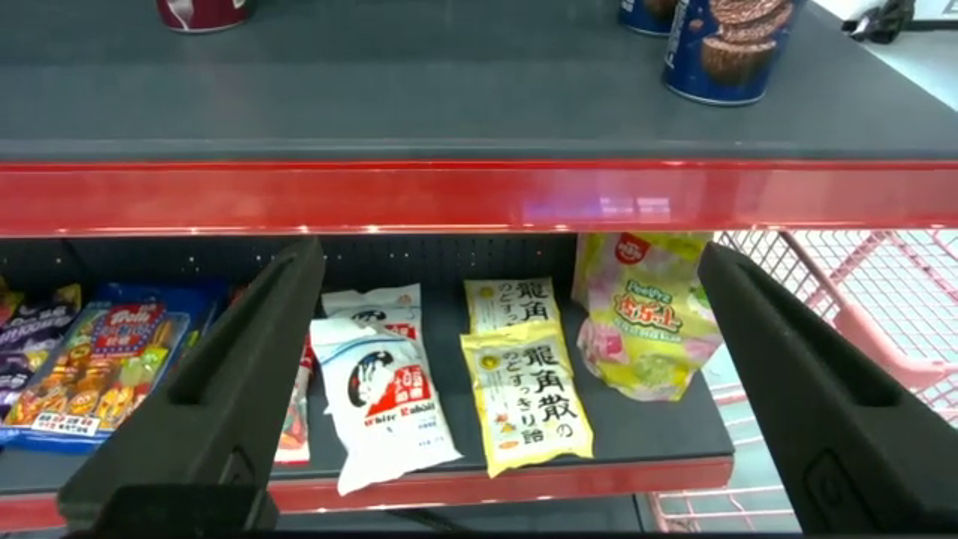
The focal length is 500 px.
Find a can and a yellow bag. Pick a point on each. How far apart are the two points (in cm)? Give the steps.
Can: pixel (729, 32), depth ≈ 27.1 cm
Yellow bag: pixel (533, 421), depth ≈ 53.7 cm
Gap in the image plane ≈ 30.2 cm
Depth gap = 53.7 - 27.1 = 26.6 cm
Straight-line distance = √(gap in the image plane² + depth gap²) = √(30.2² + 26.6²) = 40.2 cm
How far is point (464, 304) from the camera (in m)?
0.667
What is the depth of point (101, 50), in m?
0.346
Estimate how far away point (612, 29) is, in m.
0.388
